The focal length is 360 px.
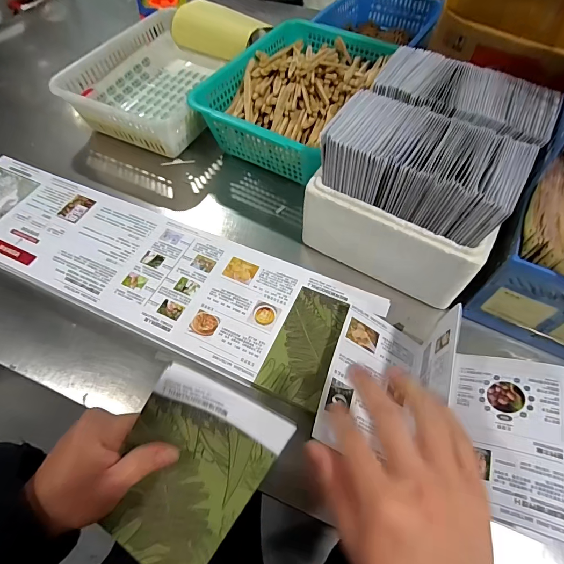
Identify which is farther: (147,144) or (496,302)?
(147,144)

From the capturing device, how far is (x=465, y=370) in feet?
1.397

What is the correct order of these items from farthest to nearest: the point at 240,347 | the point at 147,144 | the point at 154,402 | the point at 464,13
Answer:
the point at 147,144
the point at 464,13
the point at 240,347
the point at 154,402

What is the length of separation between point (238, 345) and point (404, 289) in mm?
240

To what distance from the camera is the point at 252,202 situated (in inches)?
23.89

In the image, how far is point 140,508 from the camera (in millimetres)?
305

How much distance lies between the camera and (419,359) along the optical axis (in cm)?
44.5

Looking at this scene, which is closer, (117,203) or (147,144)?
(117,203)

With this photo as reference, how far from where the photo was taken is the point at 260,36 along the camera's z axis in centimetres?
73.7

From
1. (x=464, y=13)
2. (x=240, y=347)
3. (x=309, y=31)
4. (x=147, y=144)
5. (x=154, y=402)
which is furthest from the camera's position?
(x=309, y=31)

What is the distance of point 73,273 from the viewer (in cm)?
49.9

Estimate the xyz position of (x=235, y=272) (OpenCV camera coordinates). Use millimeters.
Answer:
(-65, -13, 493)

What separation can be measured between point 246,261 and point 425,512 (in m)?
0.364

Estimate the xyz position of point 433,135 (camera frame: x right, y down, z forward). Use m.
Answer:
(0.176, -0.171, 0.418)

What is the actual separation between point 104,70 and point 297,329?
669 millimetres

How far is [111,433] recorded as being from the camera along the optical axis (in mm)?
291

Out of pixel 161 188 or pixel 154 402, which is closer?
pixel 154 402

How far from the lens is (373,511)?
209 mm

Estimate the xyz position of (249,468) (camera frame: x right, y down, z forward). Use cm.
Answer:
(-2.6, 15.2, 29.1)

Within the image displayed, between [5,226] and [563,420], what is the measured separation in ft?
2.534

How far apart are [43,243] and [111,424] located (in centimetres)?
37.1

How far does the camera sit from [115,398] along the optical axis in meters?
0.443

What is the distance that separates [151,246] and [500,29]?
22.78 inches
